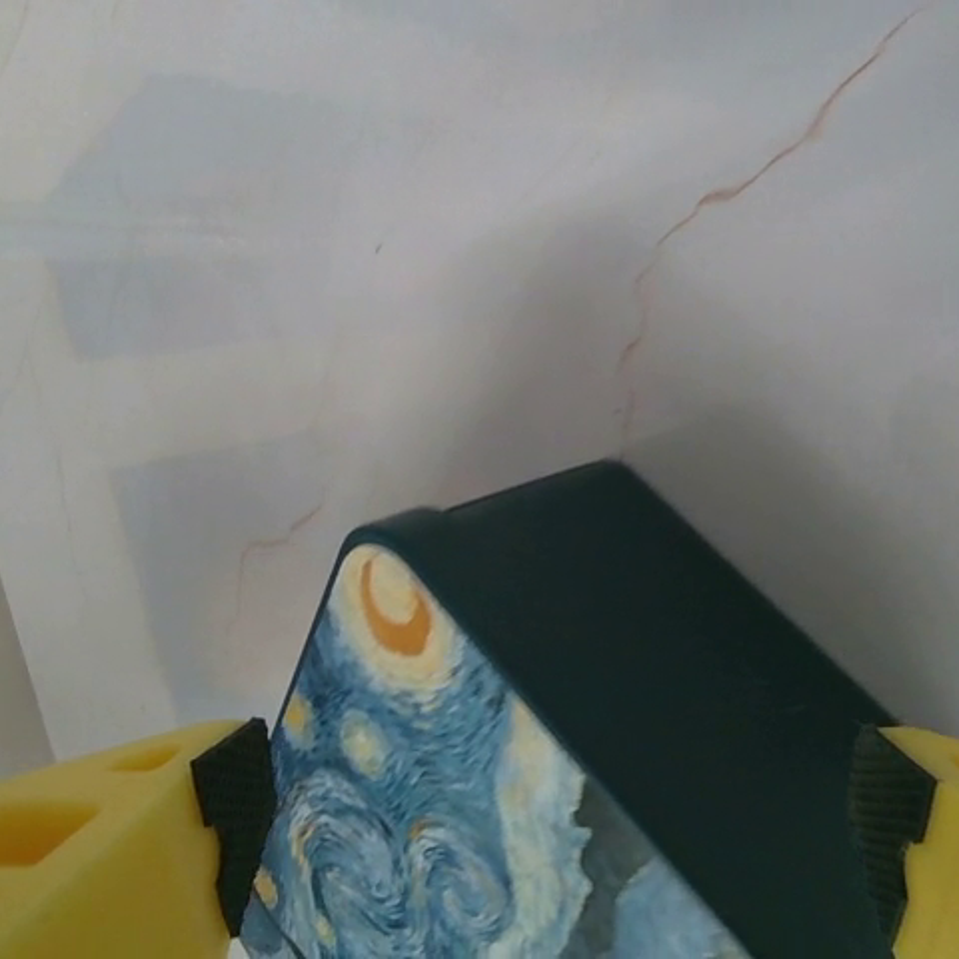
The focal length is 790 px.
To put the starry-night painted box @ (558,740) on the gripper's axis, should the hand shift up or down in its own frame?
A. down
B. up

A

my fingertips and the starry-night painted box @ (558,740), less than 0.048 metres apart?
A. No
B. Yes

B

